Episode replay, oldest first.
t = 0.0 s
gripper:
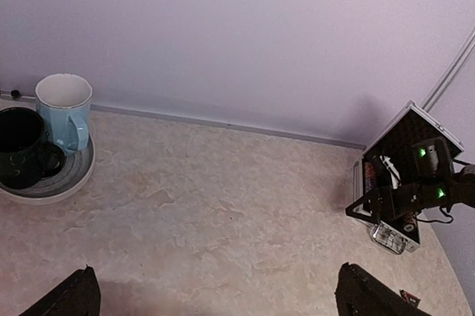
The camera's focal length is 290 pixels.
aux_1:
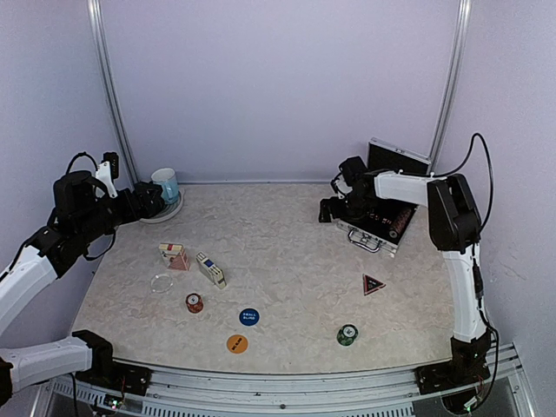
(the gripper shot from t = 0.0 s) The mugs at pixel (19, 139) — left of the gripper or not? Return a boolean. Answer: True
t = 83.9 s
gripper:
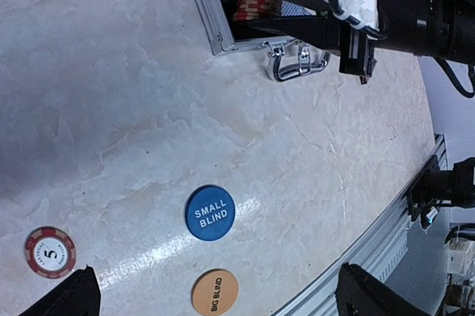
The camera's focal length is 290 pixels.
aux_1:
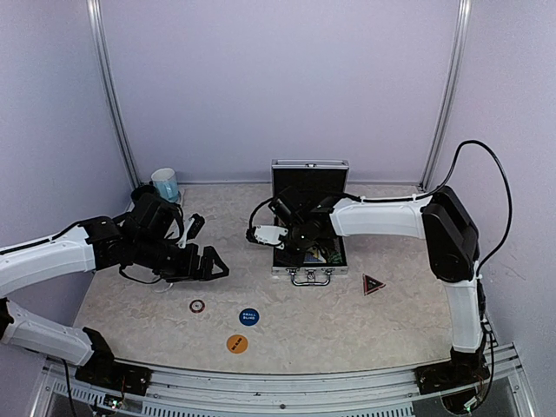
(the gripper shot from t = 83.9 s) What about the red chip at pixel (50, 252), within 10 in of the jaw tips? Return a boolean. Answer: True
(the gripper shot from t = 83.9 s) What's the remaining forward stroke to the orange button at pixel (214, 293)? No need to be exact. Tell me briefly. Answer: About 4 in along the axis.
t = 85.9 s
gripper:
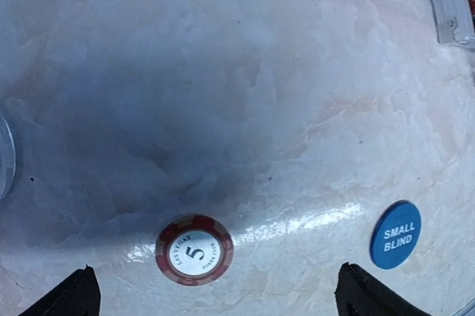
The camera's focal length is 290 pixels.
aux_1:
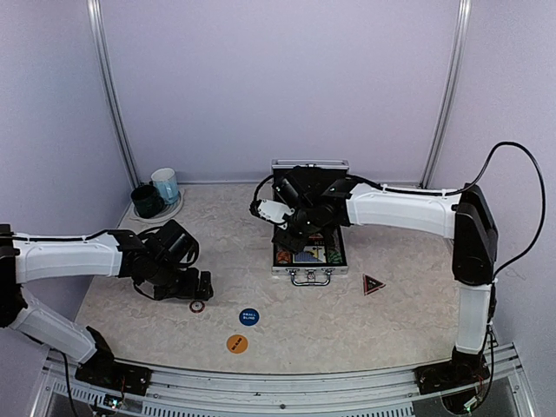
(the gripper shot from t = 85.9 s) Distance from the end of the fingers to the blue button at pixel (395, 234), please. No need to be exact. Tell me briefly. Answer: I estimate 5 in.
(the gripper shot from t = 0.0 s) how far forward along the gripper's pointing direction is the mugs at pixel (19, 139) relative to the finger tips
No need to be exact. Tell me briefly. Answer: Around 11 in forward.
